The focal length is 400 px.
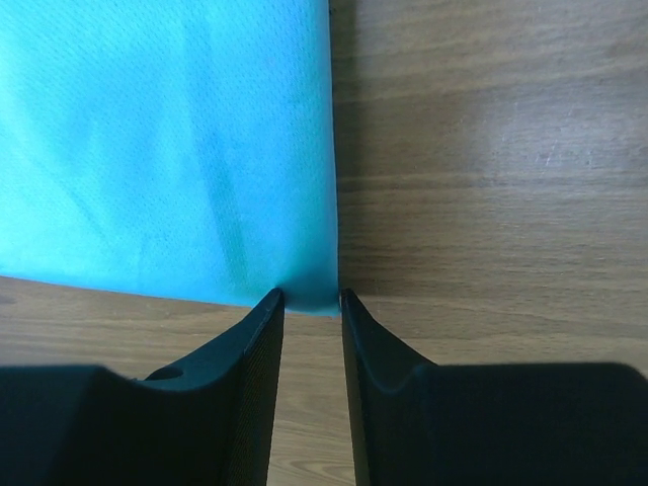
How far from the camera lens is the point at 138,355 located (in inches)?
8.67

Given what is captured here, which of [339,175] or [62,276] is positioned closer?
[339,175]

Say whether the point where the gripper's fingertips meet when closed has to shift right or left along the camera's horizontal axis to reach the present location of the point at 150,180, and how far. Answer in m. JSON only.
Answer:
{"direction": "left", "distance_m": 0.052}

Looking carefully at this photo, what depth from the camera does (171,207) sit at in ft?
0.439

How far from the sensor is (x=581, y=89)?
0.321ft

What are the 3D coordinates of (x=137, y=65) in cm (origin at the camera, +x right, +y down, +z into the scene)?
(-5.4, -5.1, 11.1)

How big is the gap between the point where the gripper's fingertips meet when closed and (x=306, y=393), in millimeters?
77

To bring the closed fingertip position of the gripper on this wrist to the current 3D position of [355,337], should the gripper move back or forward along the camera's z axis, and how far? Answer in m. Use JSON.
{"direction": "back", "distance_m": 0.052}

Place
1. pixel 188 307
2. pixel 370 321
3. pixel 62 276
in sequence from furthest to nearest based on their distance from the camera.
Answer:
pixel 188 307, pixel 62 276, pixel 370 321

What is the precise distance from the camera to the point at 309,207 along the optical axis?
0.406 ft

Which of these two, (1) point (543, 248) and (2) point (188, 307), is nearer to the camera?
(1) point (543, 248)

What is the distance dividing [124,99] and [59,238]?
0.069 metres

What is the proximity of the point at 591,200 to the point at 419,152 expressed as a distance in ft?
0.167

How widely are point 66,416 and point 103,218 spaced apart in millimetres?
127

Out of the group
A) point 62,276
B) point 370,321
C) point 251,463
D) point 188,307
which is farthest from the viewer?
point 188,307

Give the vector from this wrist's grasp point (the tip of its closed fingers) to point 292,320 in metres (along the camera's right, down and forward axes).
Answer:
(-0.009, 0.013, 0.024)

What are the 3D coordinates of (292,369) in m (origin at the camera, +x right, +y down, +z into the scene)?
(-0.017, 0.060, 0.193)

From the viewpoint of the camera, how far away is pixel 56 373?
0.111ft

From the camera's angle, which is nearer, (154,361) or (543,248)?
(543,248)

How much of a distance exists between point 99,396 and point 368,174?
10.1 cm

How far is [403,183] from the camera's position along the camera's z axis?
12.4 cm

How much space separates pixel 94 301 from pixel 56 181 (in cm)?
8.3

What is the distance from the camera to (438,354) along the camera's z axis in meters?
0.163

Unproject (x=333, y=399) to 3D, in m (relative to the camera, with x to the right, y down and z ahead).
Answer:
(0.003, 0.078, 0.199)

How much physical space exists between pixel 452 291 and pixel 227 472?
9.9 cm

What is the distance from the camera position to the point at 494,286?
0.137 meters

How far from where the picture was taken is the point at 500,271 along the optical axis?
0.438ft
